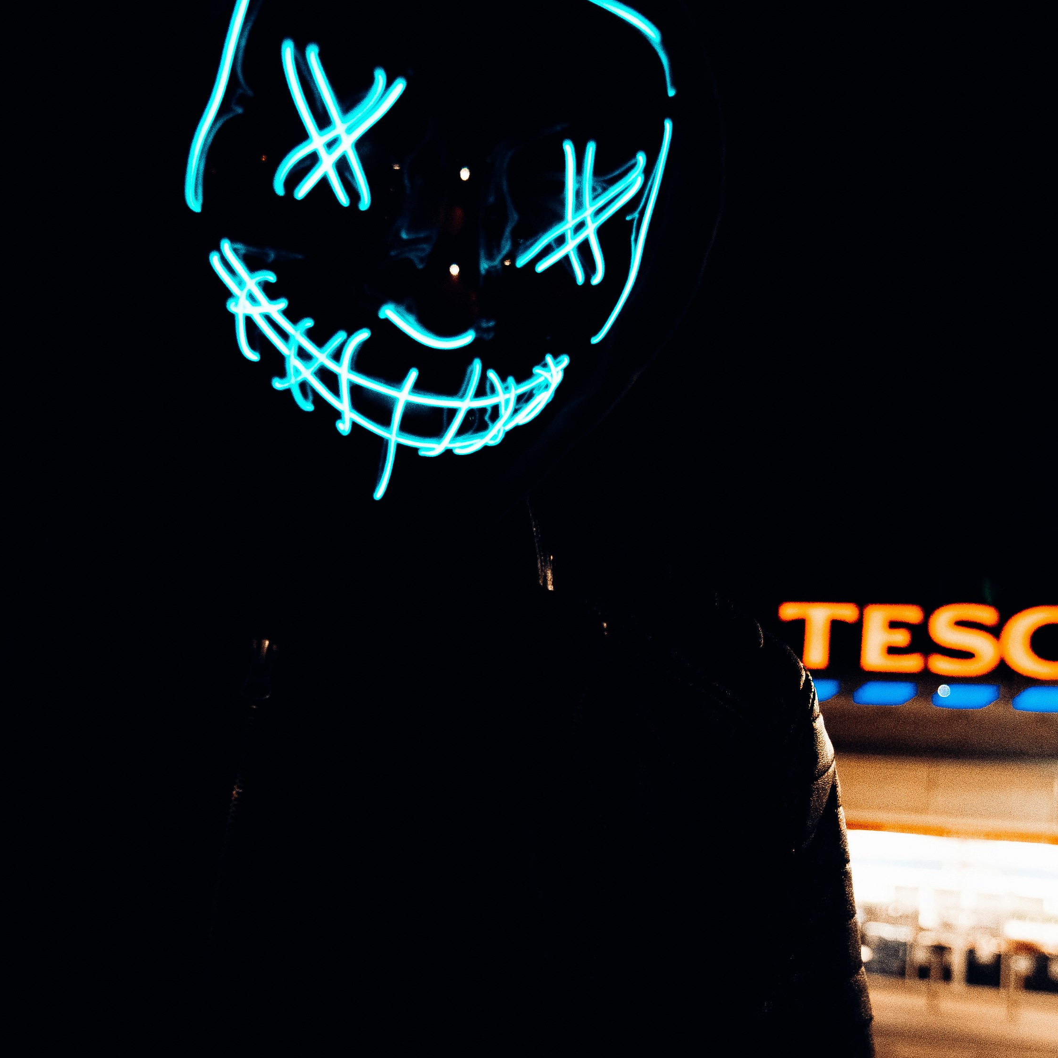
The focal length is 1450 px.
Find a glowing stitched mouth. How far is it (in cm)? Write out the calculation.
Position in the image: (369, 393)
Edges: (232, 319), (516, 427)
Span in the image = √((516 − 232)² + (427 − 319)²) = 304 px
Real span ≈ 10.5 cm
Depth = focal length × real span / span in the image = 1450 × 10.5 / 304 = 50.1 cm
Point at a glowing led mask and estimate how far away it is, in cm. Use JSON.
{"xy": [426, 177], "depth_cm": 49.0}
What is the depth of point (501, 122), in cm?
49.7
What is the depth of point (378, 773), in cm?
44.8
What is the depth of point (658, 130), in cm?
52.4
